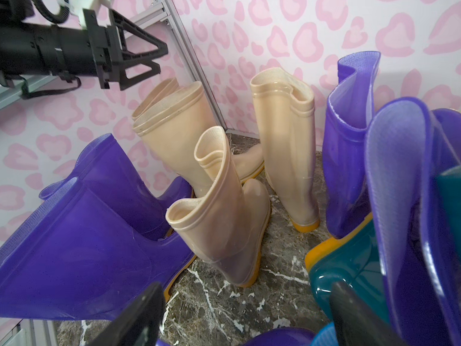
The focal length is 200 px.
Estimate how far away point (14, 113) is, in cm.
43.3
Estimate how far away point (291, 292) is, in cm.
36.1
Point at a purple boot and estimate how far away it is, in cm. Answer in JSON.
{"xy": [103, 168], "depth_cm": 38.2}
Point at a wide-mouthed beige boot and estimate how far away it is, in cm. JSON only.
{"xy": [170, 126], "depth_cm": 35.9}
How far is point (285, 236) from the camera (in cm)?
43.4
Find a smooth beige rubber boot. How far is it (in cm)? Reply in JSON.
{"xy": [284, 98], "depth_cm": 30.6}
